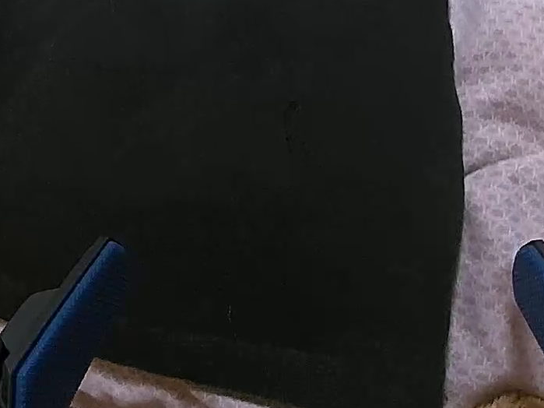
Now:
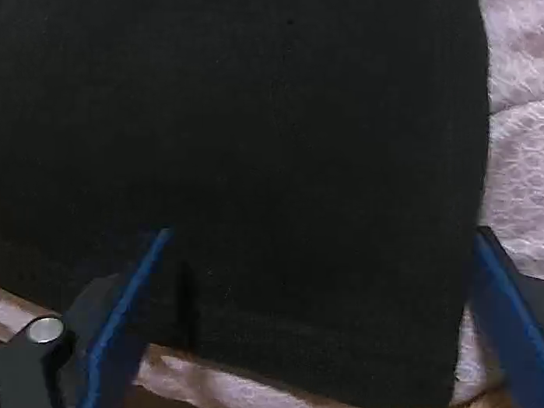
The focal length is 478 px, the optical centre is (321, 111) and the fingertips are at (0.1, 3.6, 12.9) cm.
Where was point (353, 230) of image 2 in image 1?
[352, 272]
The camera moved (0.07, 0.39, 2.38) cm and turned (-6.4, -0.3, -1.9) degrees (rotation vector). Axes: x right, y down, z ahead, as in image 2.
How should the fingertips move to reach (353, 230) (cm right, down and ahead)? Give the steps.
Match in image 1: (352, 272)
Lens distortion: too large to triangulate
Depth by eye: about 11.0 cm
Right of the camera = (x - centre x) * depth / focal length = (353 - 321) * 11.0 / 478 = 0.7 cm
Down from the camera = (y - centre y) * depth / focal length = (230 - 111) * 11.0 / 478 = 2.7 cm
From the fingertips = (right, down, depth) - fingertips = (0.7, 2.7, 11.0) - (0.1, 3.6, 12.9) = (0.6, -0.9, -1.9) cm
Between the fingers? maybe
